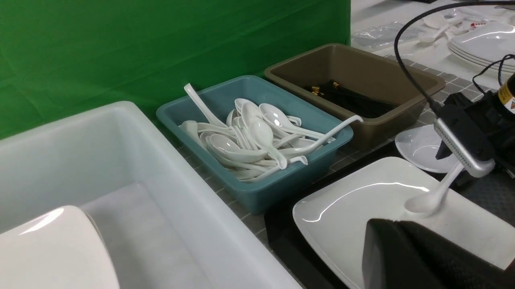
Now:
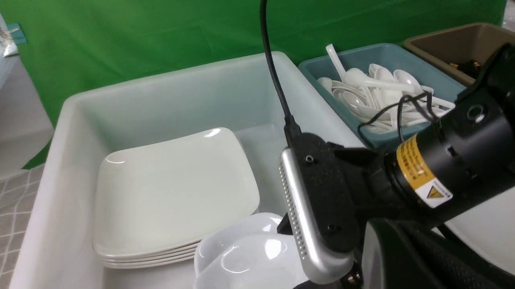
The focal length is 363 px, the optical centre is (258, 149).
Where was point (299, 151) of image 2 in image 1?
moved
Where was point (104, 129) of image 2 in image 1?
out of view
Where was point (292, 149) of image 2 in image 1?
moved
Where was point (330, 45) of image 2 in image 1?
[187, 85]
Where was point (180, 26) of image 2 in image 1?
out of view
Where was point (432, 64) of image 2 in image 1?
[294, 92]
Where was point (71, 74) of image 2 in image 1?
out of view
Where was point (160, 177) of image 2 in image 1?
out of view
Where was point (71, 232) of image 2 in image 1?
out of view
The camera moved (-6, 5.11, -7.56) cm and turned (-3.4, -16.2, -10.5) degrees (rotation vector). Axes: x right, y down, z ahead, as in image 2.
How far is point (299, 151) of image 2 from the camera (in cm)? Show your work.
Same point in image 1: it moved, so can't triangulate
Depth by eye ≈ 22.3 cm
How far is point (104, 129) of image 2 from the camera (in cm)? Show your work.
Same point in image 1: out of view, so can't triangulate
Depth by eye ≈ 67.7 cm
